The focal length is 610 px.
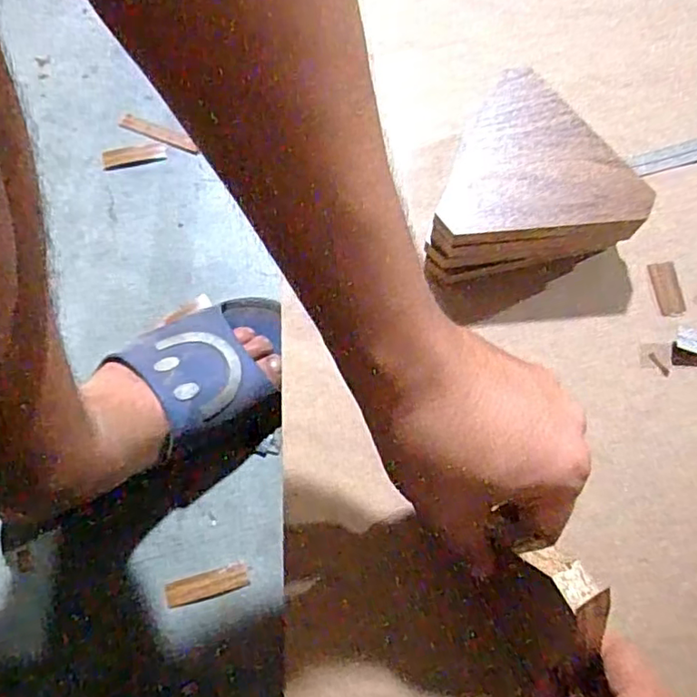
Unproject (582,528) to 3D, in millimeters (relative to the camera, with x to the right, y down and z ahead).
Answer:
(153, 118, 397)

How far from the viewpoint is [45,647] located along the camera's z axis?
464 mm

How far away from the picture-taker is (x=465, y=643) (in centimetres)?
37.6

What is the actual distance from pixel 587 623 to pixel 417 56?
450 millimetres

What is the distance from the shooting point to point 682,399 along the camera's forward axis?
424 millimetres

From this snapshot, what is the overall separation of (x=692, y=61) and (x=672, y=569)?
418 millimetres

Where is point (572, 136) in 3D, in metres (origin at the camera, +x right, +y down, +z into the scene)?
(0.155, -0.147, 0.421)

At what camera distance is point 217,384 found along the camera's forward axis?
0.487m

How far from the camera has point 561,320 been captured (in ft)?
1.452

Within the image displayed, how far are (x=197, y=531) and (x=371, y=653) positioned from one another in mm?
196

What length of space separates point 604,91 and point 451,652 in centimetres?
44.4

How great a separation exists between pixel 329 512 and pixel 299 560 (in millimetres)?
36

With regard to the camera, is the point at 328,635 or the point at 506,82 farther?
the point at 506,82

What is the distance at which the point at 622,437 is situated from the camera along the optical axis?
417mm

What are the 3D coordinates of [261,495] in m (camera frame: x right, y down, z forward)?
(-0.074, 0.126, 0.518)

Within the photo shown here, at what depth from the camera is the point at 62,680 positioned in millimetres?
456

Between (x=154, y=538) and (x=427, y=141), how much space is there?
399mm

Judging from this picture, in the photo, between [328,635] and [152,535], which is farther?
[152,535]

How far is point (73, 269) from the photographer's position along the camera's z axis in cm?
59.2

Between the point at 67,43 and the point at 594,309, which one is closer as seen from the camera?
the point at 594,309

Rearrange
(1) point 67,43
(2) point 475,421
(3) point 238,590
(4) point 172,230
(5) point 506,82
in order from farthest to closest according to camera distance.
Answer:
1. (1) point 67,43
2. (4) point 172,230
3. (3) point 238,590
4. (5) point 506,82
5. (2) point 475,421

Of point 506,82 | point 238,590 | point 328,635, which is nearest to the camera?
point 328,635

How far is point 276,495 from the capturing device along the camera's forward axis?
1.703 feet
